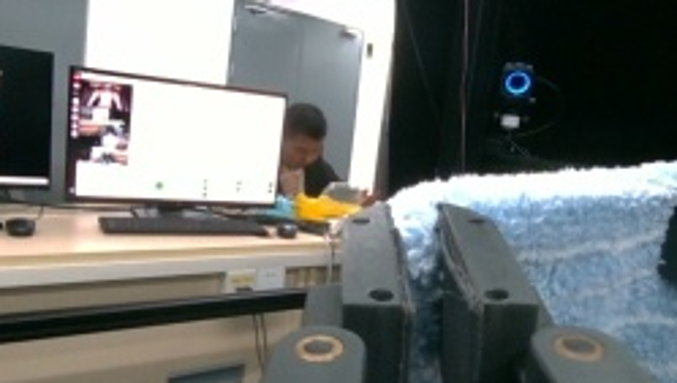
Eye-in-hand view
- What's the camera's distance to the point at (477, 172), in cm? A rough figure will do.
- About 147 centimetres from the camera.
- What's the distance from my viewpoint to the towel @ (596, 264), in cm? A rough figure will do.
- That's 16 centimetres.
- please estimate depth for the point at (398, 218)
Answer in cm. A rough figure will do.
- About 11 centimetres.
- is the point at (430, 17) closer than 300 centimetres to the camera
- Yes.
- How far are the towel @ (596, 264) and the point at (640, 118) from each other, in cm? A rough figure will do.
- My estimate is 122 centimetres.
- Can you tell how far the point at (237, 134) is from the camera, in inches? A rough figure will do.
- Around 70 inches.
